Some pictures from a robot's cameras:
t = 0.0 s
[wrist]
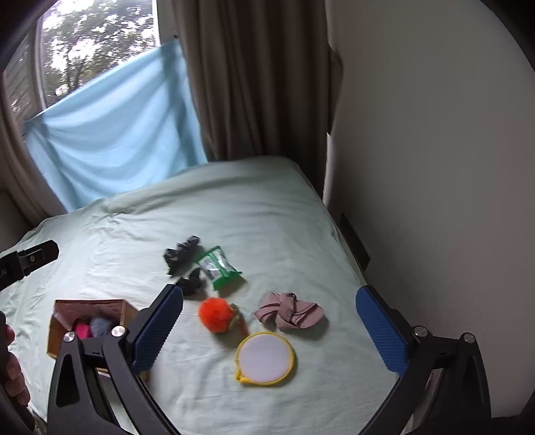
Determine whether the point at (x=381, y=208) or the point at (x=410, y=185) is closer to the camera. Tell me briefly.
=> The point at (x=410, y=185), it seems.
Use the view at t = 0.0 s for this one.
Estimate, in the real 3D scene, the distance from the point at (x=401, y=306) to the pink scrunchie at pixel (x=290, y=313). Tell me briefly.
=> ~38.7 centimetres
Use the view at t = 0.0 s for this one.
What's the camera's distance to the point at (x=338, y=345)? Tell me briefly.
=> I'd estimate 33.8 centimetres.
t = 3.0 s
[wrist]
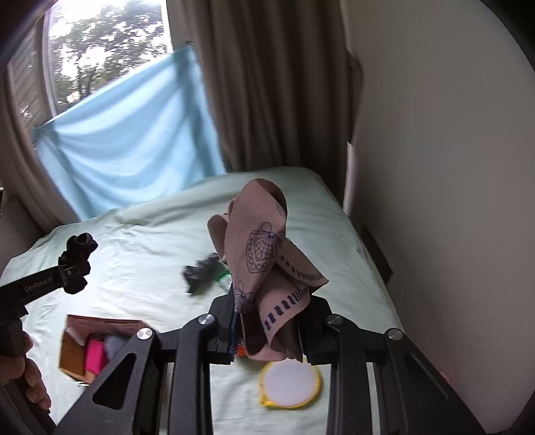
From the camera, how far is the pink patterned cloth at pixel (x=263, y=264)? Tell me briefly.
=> The depth is 7.9 centimetres.
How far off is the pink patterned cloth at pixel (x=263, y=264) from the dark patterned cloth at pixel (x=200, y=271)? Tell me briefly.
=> Roughly 43.8 centimetres in a straight line.
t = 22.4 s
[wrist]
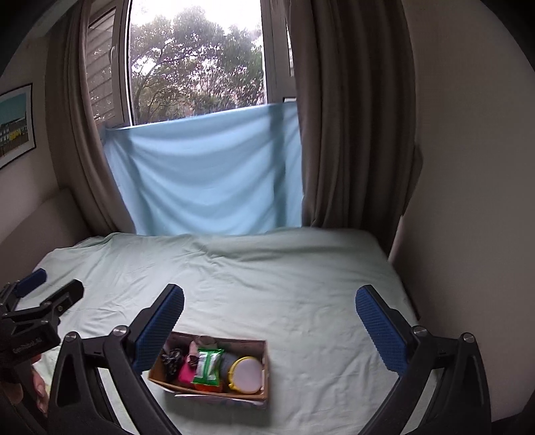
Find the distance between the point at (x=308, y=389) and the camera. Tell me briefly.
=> I'd estimate 42.2 centimetres.
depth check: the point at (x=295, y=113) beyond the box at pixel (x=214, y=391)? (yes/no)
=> yes
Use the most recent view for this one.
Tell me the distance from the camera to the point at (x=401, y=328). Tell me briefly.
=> Its depth is about 7.1 centimetres.
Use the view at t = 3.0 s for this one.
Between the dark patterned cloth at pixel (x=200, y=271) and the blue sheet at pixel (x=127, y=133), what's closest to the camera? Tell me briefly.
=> the dark patterned cloth
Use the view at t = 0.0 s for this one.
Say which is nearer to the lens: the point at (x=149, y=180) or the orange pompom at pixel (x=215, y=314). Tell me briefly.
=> The orange pompom at pixel (x=215, y=314).
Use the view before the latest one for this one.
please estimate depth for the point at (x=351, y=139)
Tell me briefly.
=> Estimated at 70.1 centimetres.
